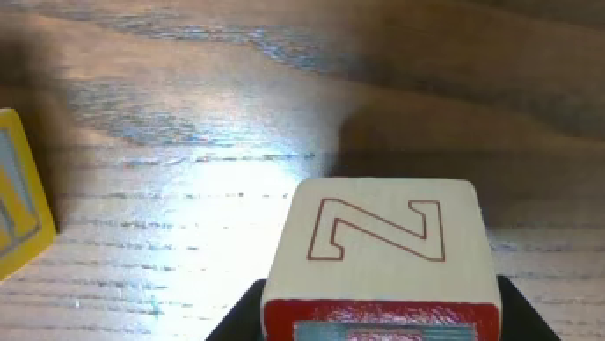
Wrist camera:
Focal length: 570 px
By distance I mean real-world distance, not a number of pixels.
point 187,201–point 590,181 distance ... 7.9 cm
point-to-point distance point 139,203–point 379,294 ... 6.7 cm
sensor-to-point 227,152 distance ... 11.5 cm
